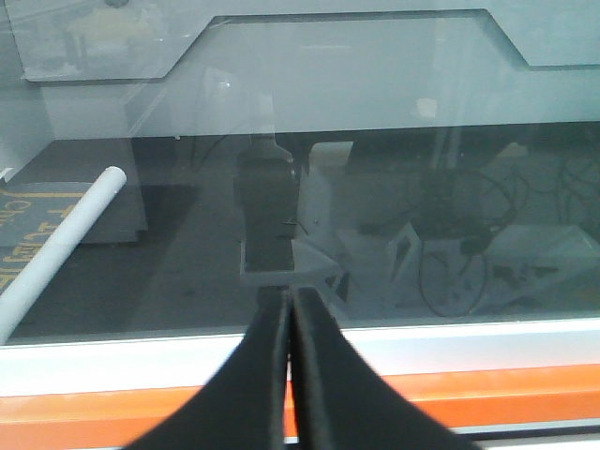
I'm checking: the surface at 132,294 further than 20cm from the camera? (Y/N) Y
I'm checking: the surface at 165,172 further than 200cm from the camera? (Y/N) N
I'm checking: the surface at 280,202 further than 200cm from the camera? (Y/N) N
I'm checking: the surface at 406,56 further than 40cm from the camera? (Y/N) Y
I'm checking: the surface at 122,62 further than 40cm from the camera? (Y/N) Y
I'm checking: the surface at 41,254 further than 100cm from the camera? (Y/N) N
